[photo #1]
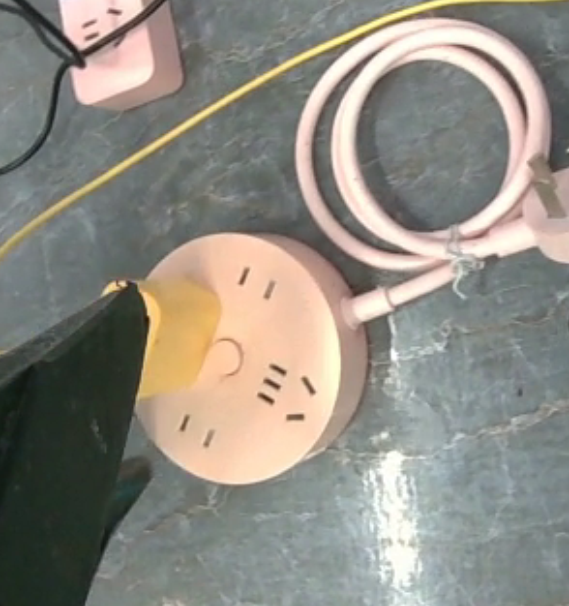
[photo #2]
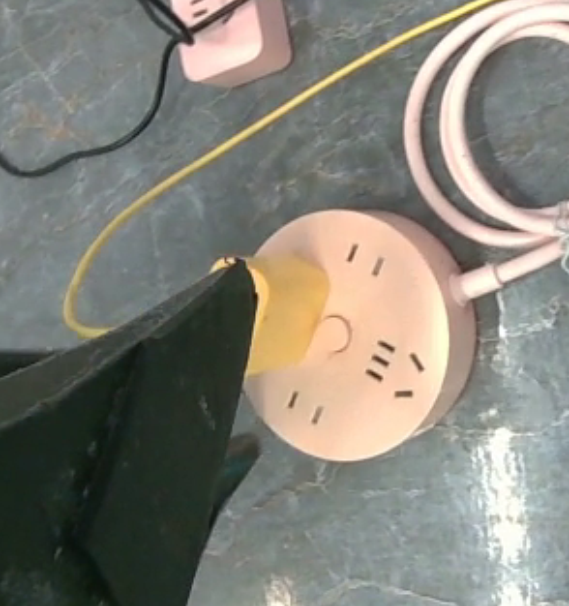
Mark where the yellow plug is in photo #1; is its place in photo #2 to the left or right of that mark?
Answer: right
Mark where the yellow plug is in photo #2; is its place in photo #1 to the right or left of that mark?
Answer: left
